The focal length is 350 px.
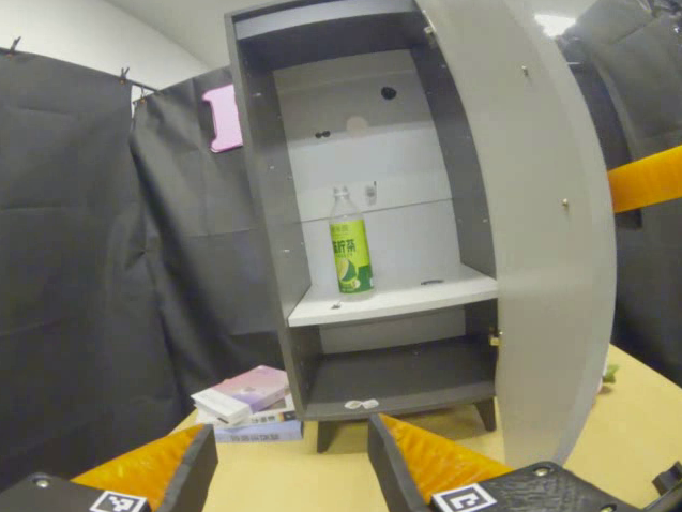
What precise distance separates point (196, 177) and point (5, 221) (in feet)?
2.457

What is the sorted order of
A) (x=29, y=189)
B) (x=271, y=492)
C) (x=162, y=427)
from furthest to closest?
(x=162, y=427)
(x=29, y=189)
(x=271, y=492)

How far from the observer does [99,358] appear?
0.879 m

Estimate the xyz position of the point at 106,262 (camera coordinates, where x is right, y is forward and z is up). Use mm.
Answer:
(-814, 997, -34)

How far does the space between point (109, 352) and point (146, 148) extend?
37.75 inches

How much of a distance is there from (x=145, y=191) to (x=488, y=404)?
4.620ft

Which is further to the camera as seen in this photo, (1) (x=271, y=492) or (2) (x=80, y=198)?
(2) (x=80, y=198)

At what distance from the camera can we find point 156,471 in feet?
0.270

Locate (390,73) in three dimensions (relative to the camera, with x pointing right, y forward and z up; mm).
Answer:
(154, 796, 549)

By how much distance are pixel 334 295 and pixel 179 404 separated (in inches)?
36.86

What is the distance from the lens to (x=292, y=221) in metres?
0.743

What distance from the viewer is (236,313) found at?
3.815 ft

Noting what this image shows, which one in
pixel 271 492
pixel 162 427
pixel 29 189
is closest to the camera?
pixel 271 492

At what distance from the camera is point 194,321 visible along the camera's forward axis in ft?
3.839

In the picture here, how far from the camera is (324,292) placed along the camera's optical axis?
74.7 centimetres

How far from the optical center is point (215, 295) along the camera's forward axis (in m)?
1.165

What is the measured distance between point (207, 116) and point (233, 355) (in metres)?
1.107

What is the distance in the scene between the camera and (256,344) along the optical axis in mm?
1161

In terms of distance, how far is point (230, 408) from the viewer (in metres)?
0.681

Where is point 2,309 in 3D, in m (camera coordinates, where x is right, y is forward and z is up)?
(-0.924, 0.590, -0.185)

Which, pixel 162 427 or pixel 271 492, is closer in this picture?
pixel 271 492

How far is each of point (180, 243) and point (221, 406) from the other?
0.738m
